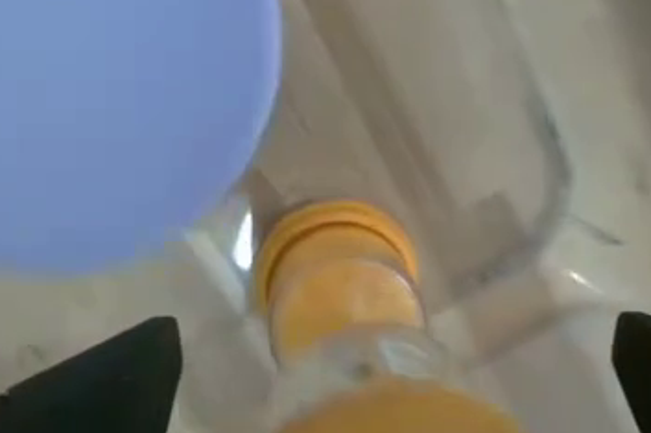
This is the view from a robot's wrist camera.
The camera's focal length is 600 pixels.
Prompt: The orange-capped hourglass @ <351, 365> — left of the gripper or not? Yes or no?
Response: yes

